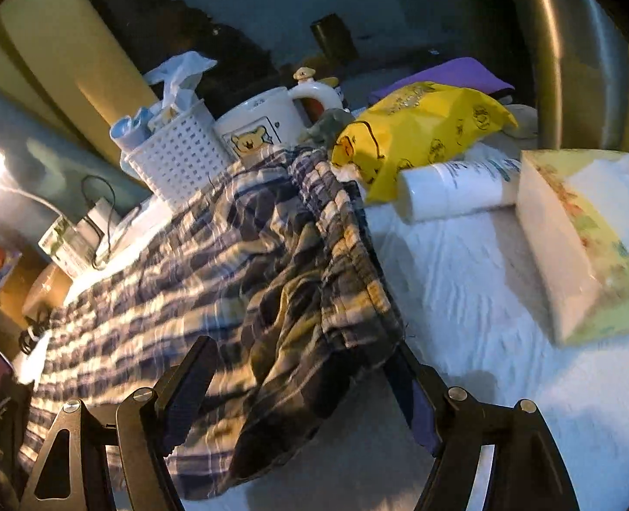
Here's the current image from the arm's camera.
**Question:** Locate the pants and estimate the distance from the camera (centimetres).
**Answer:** column 224, row 269, 16.7cm

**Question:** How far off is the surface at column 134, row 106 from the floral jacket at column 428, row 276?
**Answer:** No floral jacket in view, so I can't say.

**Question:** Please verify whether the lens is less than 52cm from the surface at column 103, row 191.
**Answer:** yes

